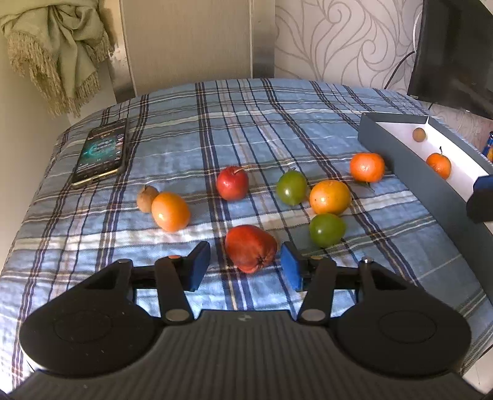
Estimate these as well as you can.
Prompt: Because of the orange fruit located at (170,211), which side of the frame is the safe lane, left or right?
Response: right

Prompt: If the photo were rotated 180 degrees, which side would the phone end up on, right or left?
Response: right

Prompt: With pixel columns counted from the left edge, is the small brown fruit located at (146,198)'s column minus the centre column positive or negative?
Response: negative

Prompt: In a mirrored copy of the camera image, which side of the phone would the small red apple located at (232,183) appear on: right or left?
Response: left

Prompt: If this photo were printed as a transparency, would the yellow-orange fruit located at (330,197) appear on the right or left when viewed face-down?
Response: left

